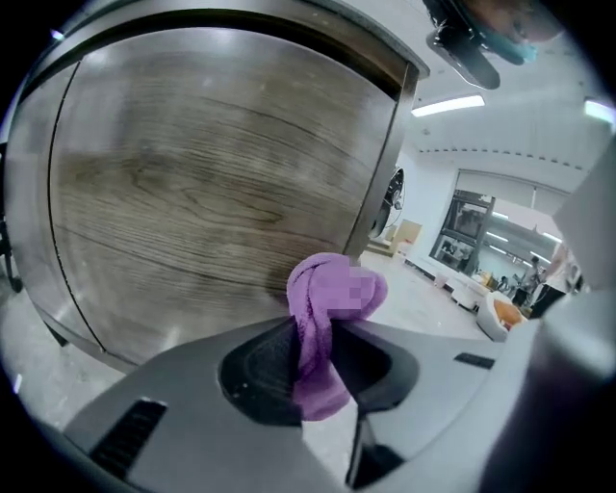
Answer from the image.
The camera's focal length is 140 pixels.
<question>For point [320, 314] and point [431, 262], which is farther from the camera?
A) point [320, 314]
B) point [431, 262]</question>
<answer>B</answer>
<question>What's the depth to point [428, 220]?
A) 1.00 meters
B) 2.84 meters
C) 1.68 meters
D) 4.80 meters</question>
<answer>B</answer>
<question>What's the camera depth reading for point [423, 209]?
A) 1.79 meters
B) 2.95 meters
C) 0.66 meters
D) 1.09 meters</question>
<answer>B</answer>
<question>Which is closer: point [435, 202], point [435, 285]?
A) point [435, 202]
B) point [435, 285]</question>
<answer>B</answer>
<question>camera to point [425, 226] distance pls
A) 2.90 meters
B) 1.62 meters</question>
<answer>A</answer>
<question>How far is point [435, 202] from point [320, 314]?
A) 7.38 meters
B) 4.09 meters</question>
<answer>B</answer>
